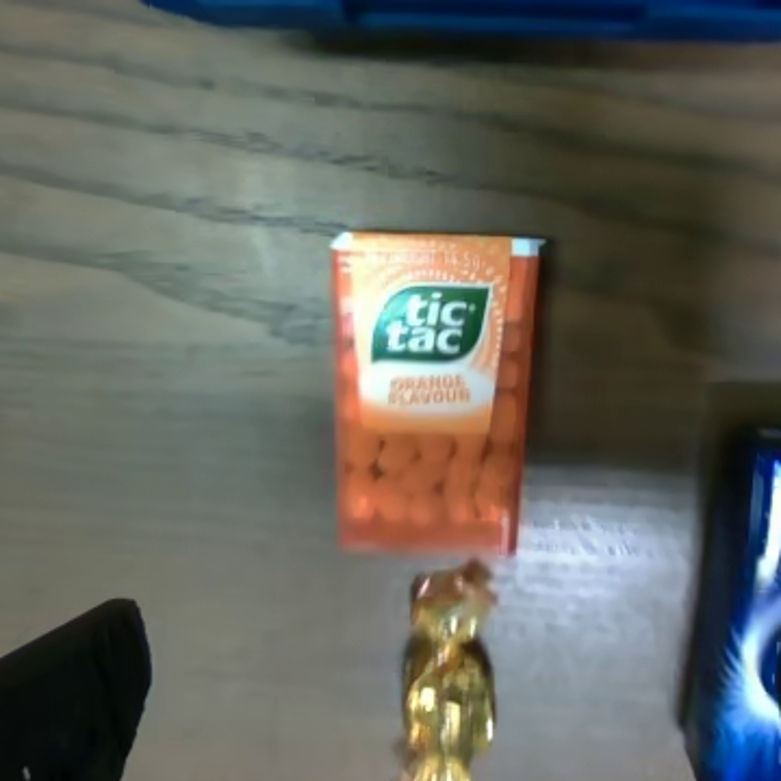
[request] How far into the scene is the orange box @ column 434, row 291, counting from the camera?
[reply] around 13.2 centimetres
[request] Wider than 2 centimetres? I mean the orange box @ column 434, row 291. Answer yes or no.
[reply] yes
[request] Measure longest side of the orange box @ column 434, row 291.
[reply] around 6.4 centimetres
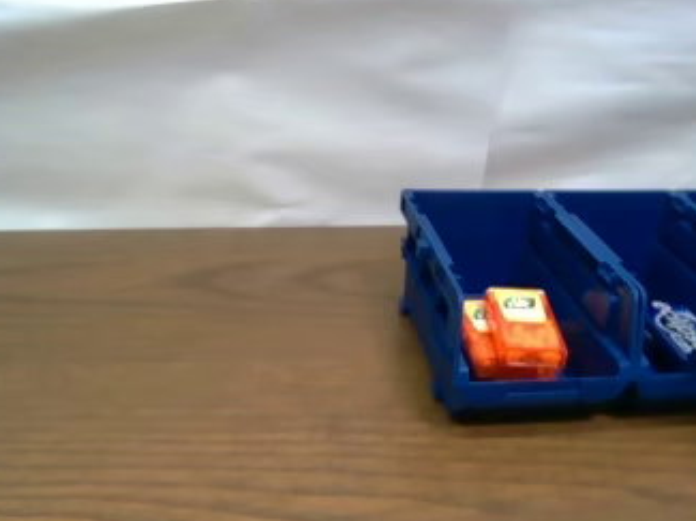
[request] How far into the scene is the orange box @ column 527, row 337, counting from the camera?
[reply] around 38.6 centimetres
